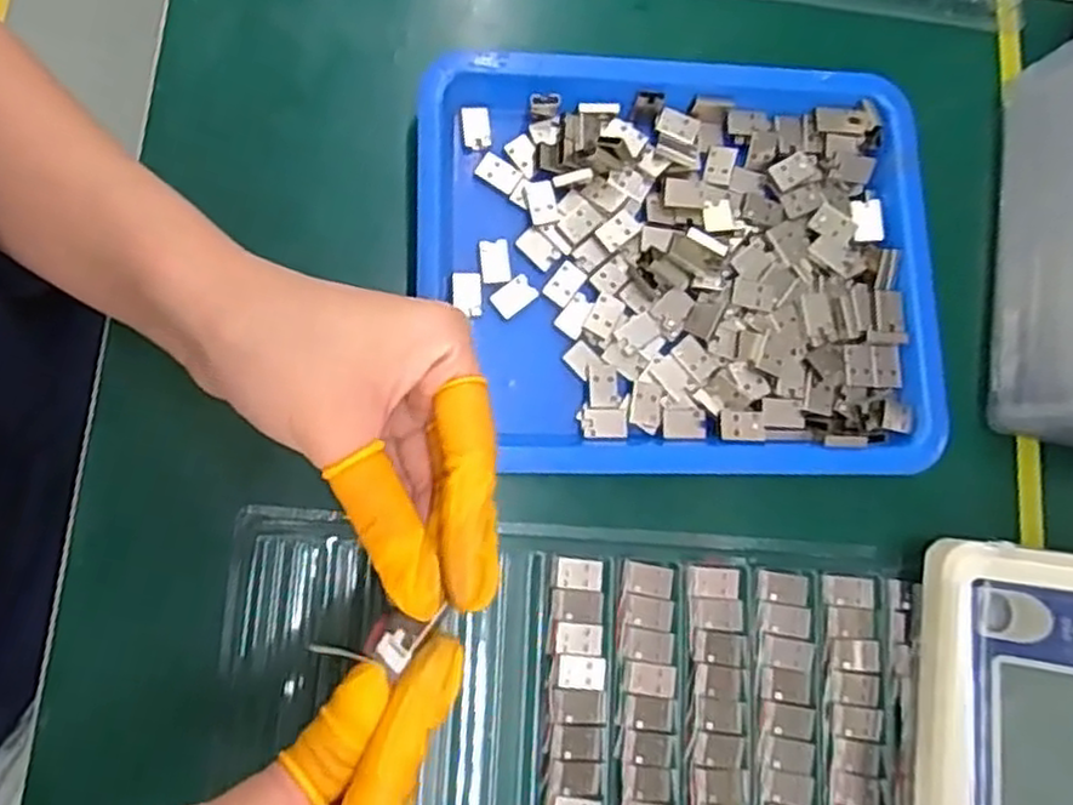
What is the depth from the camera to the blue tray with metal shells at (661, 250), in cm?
34.7
